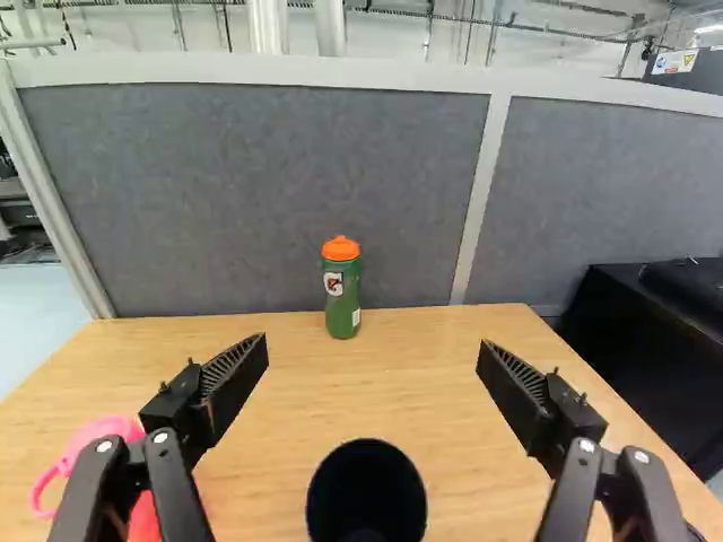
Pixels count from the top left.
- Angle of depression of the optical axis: 28 degrees
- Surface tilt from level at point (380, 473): 78 degrees
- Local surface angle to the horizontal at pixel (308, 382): 0 degrees
